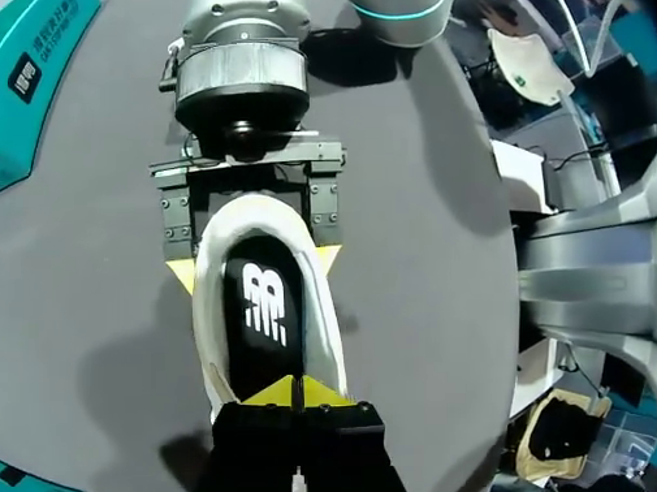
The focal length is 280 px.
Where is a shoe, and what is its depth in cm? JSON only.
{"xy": [266, 327], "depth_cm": 19.1}
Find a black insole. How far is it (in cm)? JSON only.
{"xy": [263, 279], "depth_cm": 18.9}
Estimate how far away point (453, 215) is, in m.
0.283
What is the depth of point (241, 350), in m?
0.190
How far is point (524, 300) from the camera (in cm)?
53.3
